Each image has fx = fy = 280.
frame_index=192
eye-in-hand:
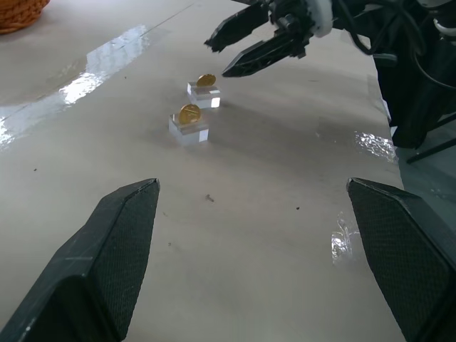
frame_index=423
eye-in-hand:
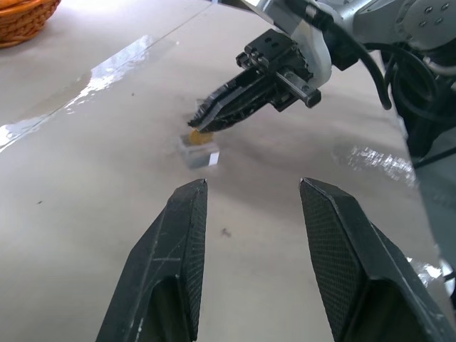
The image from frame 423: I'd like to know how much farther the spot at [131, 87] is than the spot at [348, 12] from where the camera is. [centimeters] 9.5 centimetres.
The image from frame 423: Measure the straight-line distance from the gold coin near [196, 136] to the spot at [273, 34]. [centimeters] 10.5 centimetres.
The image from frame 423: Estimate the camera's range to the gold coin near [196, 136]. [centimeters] 24.6 centimetres.
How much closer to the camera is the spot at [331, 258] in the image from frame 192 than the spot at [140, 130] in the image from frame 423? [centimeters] 8.2 centimetres.
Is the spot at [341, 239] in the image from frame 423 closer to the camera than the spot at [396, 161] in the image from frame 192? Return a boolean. True
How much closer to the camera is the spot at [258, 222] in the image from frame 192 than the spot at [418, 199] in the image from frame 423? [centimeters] 6.1 centimetres.
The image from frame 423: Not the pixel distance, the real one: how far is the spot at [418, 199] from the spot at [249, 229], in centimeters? 18.0 centimetres.
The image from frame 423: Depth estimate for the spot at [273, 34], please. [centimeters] 23.0 centimetres.
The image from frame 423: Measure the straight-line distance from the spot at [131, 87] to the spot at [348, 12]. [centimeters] 23.9 centimetres.
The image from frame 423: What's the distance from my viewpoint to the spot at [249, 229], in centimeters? 21.5 centimetres.
